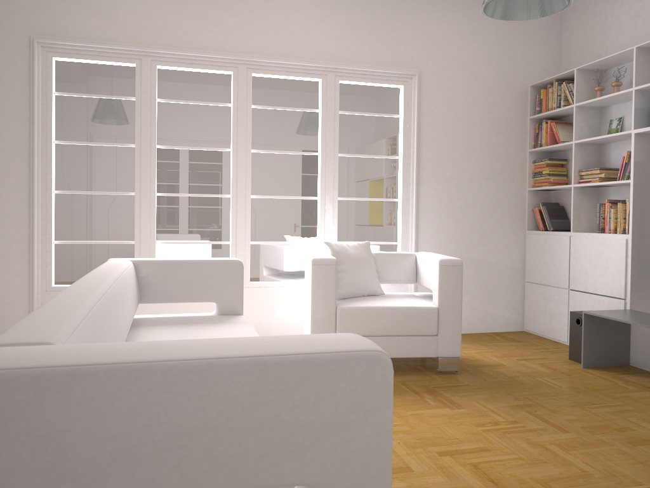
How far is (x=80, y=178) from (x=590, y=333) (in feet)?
13.9

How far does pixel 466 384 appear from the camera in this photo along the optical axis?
12.5ft

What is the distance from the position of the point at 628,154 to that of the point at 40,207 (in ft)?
15.5

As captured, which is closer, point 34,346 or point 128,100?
point 34,346

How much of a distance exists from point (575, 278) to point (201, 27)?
3918mm

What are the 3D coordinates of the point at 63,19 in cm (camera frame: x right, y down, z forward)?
(-210, -171, 452)

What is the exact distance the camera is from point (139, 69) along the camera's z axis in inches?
184

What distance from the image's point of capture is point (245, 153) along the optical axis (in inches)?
194

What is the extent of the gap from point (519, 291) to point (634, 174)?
1.74 m

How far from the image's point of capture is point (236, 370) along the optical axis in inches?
40.9

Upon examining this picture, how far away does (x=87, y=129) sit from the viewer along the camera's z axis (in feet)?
15.2

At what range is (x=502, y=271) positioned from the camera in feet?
18.5

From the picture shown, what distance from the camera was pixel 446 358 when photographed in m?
4.04

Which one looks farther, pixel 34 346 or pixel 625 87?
pixel 625 87

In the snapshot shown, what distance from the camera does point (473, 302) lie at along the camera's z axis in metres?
5.55

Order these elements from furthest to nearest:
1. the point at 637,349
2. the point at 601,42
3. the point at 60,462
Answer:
the point at 601,42
the point at 637,349
the point at 60,462

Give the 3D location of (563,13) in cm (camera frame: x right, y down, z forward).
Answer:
(243, -222, 572)

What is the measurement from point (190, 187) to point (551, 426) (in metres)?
3.33

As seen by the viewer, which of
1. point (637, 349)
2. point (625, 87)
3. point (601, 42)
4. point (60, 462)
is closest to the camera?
point (60, 462)

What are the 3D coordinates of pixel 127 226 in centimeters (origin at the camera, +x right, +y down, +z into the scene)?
(-166, -5, 473)

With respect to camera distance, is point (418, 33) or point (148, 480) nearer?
point (148, 480)

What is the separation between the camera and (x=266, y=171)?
503 cm

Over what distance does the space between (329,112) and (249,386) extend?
4.30m
